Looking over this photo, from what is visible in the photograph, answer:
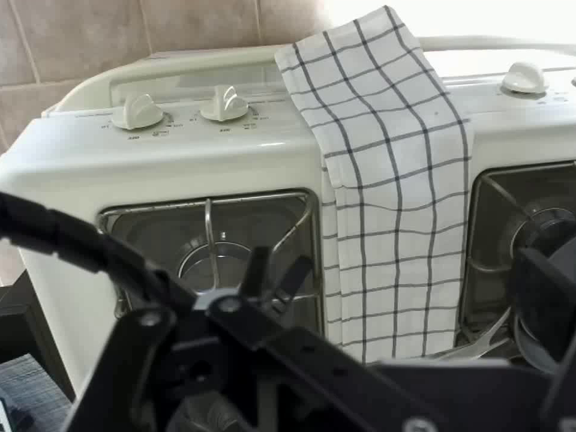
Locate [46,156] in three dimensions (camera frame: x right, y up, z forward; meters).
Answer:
(-0.226, 0.055, 0.424)

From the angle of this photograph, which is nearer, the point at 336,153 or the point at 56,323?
the point at 336,153

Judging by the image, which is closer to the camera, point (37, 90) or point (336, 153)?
point (336, 153)

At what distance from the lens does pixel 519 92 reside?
1.640 ft

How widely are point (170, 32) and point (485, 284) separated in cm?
81.6

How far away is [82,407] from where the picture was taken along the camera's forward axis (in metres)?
0.082

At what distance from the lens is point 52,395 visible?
72.9 centimetres

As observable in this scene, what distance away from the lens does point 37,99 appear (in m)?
1.039

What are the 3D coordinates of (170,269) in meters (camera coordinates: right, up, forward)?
(-0.125, -0.057, 0.475)

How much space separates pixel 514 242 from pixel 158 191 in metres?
0.398

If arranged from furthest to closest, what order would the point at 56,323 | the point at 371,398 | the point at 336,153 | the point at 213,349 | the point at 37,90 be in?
the point at 37,90 > the point at 56,323 > the point at 336,153 > the point at 213,349 > the point at 371,398

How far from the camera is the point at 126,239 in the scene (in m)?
0.454

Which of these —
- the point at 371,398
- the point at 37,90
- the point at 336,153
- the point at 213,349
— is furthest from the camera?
the point at 37,90

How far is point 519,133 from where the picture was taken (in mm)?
446

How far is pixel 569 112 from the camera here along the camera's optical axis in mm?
460

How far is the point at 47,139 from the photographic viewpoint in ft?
1.486

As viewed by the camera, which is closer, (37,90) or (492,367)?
(492,367)

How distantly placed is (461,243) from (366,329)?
0.496ft

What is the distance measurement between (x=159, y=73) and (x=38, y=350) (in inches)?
18.27

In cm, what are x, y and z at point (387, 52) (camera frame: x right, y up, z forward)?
(11.2, 18.4, 49.0)

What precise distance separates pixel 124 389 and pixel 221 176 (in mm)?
355

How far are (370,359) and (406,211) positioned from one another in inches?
8.10

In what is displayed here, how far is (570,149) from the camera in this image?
18.03 inches
